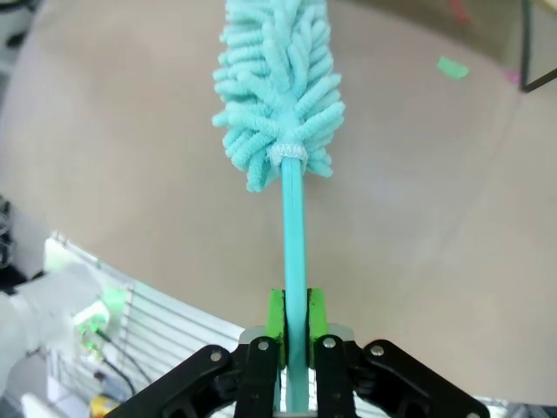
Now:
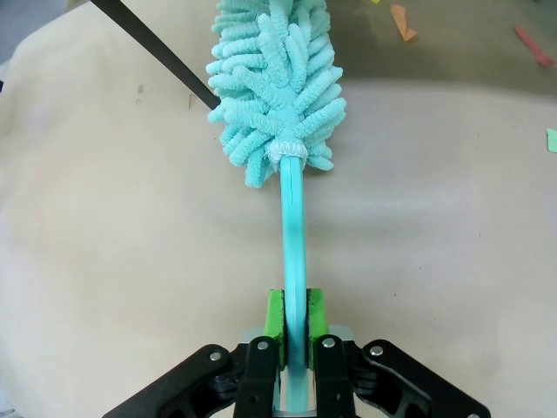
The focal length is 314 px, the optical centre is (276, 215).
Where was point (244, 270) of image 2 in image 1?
[206, 74]
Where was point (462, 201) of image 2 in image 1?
[352, 72]
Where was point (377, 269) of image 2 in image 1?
hidden
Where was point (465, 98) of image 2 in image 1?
[380, 19]
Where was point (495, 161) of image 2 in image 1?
[387, 59]
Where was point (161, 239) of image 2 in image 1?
[164, 49]
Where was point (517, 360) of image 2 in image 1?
[370, 200]
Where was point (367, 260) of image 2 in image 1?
hidden
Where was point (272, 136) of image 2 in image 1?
moved
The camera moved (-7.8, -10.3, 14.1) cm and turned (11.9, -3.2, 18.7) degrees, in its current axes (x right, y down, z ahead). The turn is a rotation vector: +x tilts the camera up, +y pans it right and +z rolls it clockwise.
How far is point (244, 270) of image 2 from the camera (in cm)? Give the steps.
Match in image 1: (206, 74)
Lens distortion: too large to triangulate
Depth by eye ~ 23.3 cm
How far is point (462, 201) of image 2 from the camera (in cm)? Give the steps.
Match in image 1: (352, 72)
Lens distortion: too large to triangulate
Depth by eye ~ 20.3 cm
